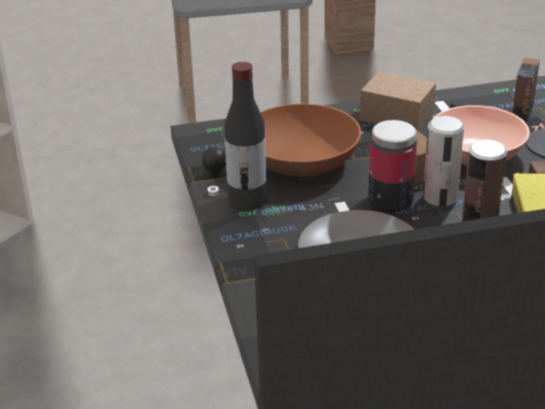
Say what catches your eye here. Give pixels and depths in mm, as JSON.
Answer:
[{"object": "bowl", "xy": [308, 139], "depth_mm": 1693}, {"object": "jar", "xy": [392, 165], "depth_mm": 1468}]

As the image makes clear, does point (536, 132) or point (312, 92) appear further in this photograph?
point (312, 92)

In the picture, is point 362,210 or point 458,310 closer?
point 458,310

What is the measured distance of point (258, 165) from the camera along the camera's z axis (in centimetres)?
149.2

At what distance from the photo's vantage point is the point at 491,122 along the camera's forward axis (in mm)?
1684

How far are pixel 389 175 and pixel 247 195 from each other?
21.7 cm

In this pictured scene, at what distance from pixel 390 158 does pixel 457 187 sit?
130 mm

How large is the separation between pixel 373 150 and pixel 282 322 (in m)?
0.503

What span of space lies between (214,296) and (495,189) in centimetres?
131.3

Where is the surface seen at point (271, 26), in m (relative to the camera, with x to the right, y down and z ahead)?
(-0.005, -0.728, 4.076)

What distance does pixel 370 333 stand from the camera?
1077mm

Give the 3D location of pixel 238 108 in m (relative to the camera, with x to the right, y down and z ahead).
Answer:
(-0.050, -0.139, 1.446)

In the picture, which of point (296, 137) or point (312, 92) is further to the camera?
point (312, 92)

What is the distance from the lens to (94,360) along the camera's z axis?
2.420 meters

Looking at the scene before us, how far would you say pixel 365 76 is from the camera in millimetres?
3680

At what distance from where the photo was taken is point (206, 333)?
98.22 inches

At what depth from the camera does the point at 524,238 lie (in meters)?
1.055

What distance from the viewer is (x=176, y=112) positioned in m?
3.473
